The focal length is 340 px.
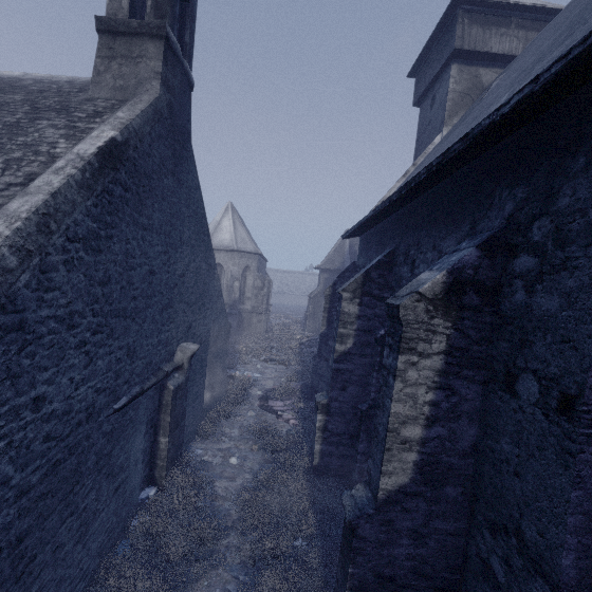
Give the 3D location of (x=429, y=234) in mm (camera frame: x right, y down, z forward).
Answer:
(2487, -1154, 6414)

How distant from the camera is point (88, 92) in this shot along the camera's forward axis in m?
6.43

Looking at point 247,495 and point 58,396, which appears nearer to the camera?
point 58,396

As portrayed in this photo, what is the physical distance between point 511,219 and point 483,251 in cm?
45

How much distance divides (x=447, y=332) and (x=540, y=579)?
7.90ft

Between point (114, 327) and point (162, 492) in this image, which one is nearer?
point (114, 327)

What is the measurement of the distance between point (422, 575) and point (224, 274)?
86.0ft

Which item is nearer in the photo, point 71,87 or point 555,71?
point 555,71

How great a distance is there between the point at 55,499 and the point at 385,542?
4.07 m

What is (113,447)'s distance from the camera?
545cm

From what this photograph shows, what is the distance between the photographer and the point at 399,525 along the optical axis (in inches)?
170

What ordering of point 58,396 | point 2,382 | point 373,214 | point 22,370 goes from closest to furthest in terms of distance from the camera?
point 2,382 → point 22,370 → point 58,396 → point 373,214

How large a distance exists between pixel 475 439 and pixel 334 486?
505 cm

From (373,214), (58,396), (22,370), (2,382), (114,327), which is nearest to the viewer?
(2,382)

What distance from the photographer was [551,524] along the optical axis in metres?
3.06

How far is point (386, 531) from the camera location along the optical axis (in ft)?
14.1

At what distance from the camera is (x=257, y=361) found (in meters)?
21.6

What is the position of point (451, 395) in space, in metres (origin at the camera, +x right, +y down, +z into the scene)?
(1.93, 1.24, 4.28)

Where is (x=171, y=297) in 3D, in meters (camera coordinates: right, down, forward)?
(-2.91, 0.04, 7.79)

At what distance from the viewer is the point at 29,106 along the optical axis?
5.72 meters

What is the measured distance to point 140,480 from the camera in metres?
6.93

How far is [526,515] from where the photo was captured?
132 inches

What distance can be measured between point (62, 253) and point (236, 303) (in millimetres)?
24518
